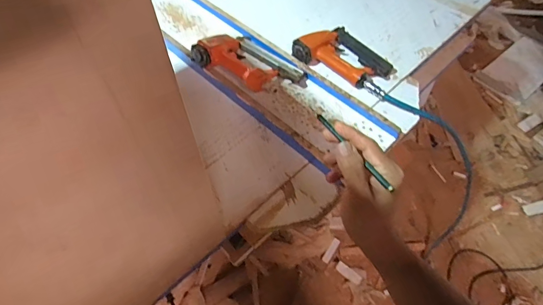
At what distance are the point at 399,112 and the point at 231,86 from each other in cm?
38.9

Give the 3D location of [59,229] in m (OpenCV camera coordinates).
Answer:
(-0.218, 0.078, 0.403)

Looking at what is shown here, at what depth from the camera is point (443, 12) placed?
1.03 metres

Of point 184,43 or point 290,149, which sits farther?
point 184,43

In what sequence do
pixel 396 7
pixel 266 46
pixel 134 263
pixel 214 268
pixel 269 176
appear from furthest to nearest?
pixel 214 268, pixel 396 7, pixel 266 46, pixel 269 176, pixel 134 263

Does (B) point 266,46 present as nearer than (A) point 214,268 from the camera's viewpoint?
Yes

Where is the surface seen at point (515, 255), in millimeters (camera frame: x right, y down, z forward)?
(907, 378, 1399)

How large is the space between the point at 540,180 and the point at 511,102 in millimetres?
399

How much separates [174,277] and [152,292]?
0.130 feet

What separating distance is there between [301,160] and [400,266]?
0.38 metres

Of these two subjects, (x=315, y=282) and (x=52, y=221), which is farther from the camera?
(x=315, y=282)

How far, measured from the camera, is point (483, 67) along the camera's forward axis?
1.90 metres

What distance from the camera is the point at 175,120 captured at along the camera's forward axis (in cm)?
40.2

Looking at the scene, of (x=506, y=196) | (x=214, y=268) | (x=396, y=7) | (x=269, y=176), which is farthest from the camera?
(x=506, y=196)

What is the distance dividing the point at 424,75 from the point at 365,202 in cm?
90.0

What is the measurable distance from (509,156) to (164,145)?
1.67 meters

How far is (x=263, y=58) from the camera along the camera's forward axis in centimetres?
90.1

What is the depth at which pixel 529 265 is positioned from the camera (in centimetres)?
137.7

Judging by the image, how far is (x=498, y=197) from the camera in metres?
1.51

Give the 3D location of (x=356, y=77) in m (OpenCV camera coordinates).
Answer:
(0.201, -0.178, 0.862)

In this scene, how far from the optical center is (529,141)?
1.64m

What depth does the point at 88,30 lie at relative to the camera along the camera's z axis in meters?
0.27

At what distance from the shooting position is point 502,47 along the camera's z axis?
1.94 m
